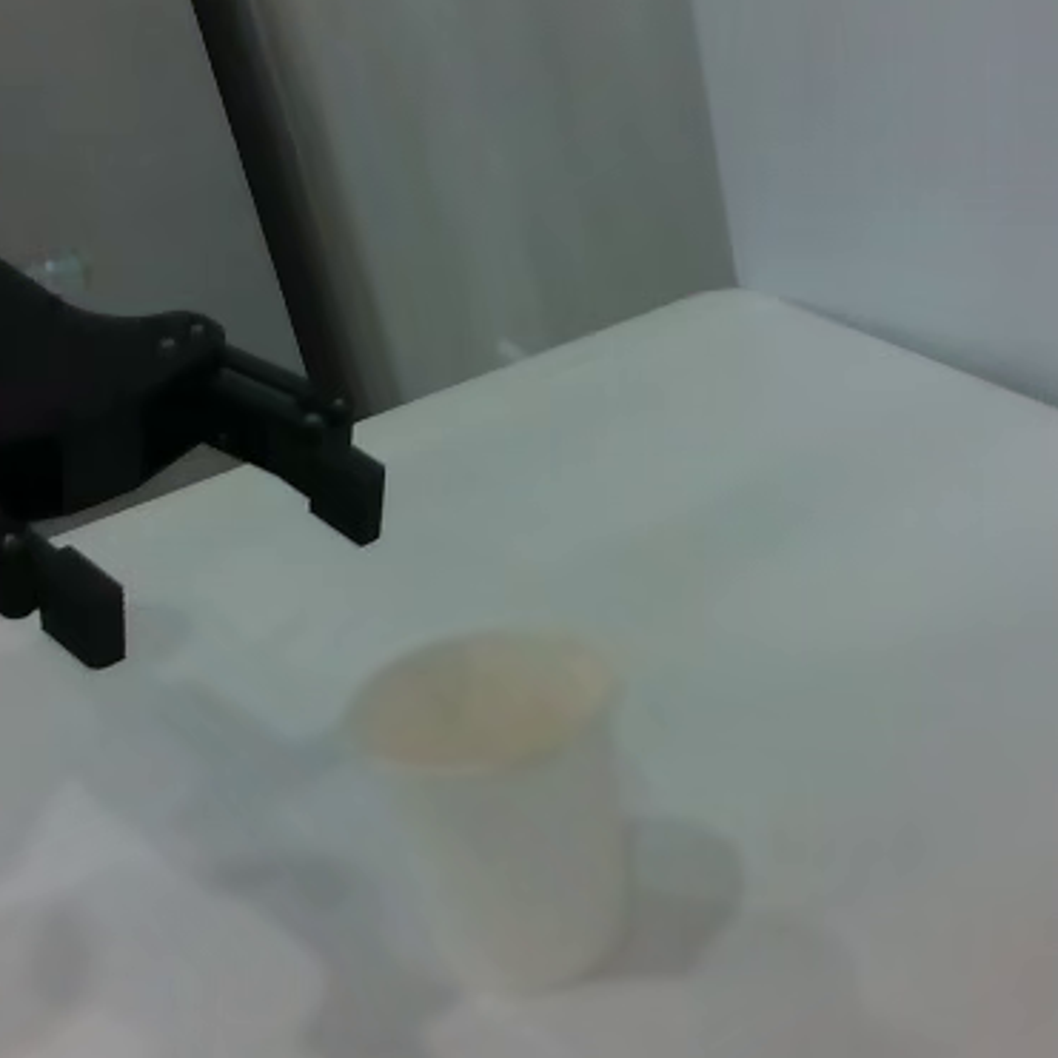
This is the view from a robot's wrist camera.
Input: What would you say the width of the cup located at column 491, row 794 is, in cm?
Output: Side to side, the width of the cup located at column 491, row 794 is about 6 cm.
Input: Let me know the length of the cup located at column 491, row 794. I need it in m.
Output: The physical length of the cup located at column 491, row 794 comes to roughly 0.10 m.
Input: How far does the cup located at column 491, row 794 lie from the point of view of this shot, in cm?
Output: Seen from the camera, the cup located at column 491, row 794 lies at a depth of 44 cm.
